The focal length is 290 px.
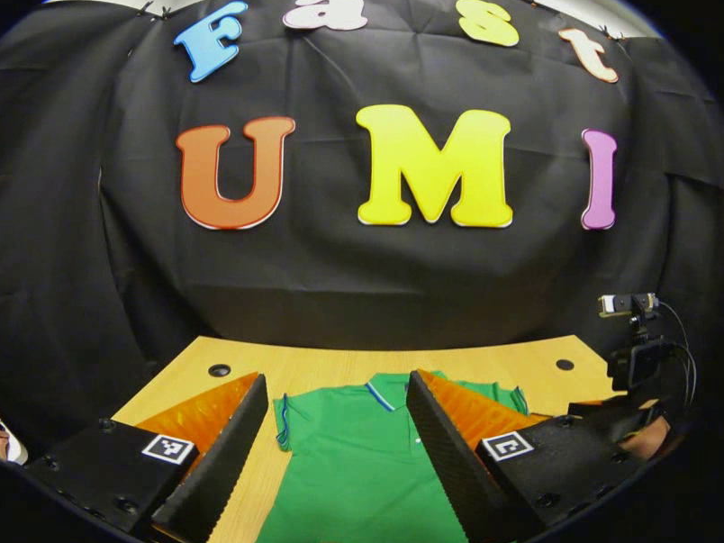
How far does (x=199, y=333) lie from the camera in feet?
2.244

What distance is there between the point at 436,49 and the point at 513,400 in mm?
918

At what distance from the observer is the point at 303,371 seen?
0.581m

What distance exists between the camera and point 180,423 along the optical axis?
3.18 inches

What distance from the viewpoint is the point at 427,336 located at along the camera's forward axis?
26.28 inches

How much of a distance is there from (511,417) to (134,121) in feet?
3.011

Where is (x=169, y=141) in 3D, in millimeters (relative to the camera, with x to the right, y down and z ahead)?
(-489, -377, 547)

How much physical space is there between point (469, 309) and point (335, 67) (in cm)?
72.5

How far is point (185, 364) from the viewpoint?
0.537m

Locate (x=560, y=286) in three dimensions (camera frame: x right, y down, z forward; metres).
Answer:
(0.506, 0.049, 0.607)

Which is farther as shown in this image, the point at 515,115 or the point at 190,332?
the point at 190,332

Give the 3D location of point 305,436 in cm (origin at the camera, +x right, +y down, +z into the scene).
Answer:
(-8.6, 30.7, 39.4)

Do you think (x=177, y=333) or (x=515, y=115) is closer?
(x=515, y=115)

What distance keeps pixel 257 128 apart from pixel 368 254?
1.376 feet

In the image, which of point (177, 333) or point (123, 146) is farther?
point (177, 333)

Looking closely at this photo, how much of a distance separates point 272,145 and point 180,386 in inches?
24.65

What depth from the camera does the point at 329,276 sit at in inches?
24.63

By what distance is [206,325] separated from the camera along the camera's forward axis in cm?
67.5

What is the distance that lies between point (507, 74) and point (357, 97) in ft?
1.399

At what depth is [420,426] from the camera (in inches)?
4.65

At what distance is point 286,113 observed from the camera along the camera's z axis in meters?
0.547
